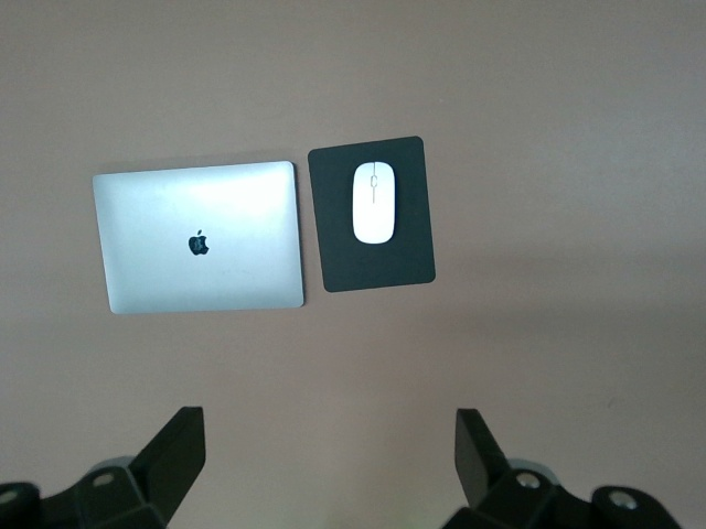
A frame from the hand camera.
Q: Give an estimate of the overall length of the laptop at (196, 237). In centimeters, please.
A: 30.4 cm.
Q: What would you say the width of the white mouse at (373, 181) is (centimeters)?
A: Somewhere near 5.7 cm.
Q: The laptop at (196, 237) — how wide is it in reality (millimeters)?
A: Roughly 212 mm.
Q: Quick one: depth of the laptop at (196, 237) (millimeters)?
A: The laptop at (196, 237) sits about 631 mm away.
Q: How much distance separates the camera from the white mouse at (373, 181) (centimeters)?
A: Estimated at 59.3 cm.
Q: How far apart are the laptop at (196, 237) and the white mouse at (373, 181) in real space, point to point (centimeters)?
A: ~27.3 cm
